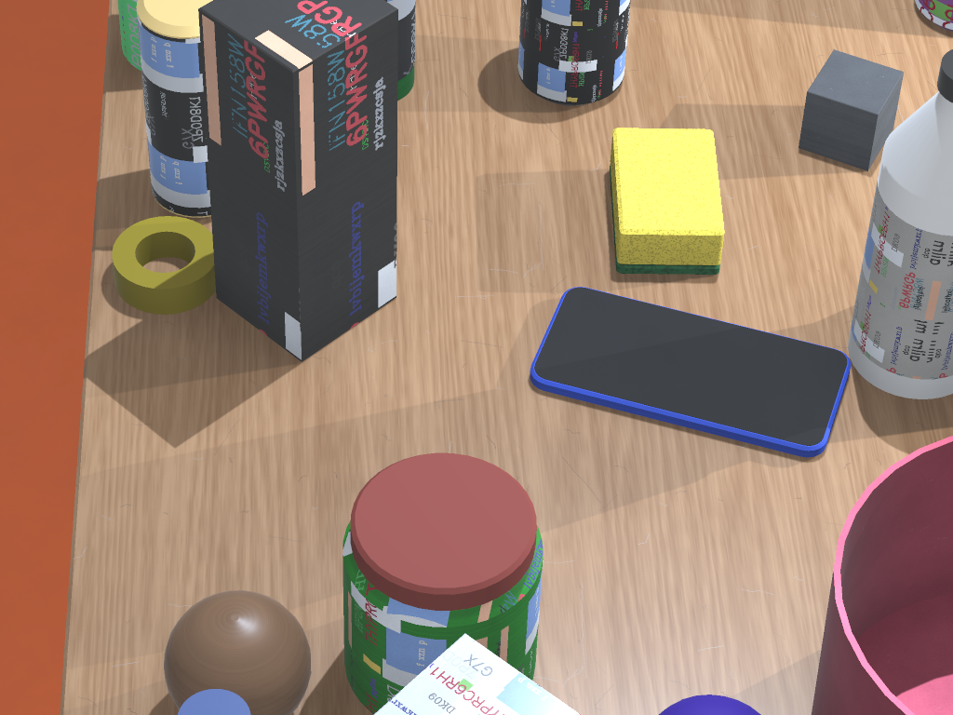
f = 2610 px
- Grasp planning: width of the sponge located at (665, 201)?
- 6 centimeters
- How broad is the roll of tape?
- 5 centimeters
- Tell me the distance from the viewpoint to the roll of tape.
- 138 centimeters
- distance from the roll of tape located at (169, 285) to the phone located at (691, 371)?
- 28 centimeters
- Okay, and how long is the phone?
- 16 centimeters
